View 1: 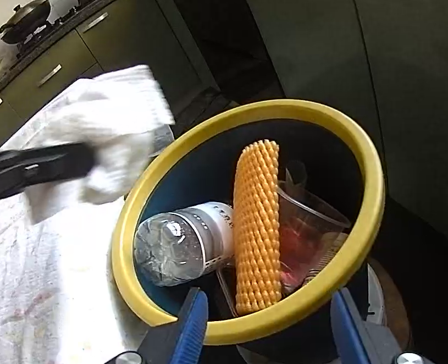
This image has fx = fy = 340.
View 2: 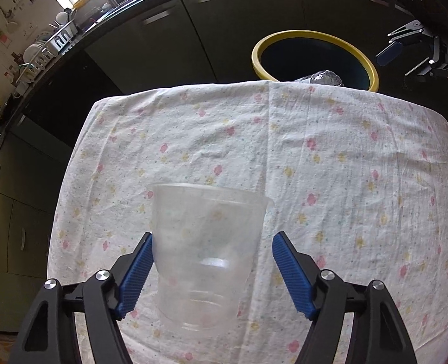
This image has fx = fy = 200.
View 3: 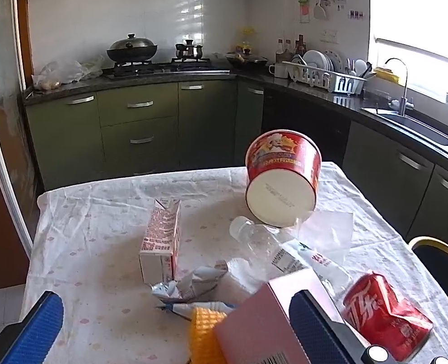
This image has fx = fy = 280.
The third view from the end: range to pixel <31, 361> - 0.178 m.
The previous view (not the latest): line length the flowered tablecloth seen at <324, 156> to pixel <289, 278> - 0.109 m.
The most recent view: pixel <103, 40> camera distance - 1.601 m.
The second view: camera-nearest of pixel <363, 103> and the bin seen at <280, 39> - Pixel <363, 103>.
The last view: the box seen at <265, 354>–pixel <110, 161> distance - 1.523 m.
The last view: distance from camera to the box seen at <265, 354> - 0.153 m.
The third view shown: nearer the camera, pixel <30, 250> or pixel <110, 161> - Pixel <30, 250>.
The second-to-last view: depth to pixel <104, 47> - 0.476 m.
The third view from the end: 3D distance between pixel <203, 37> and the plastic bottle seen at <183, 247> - 1.203 m.
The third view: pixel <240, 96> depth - 1.681 m.
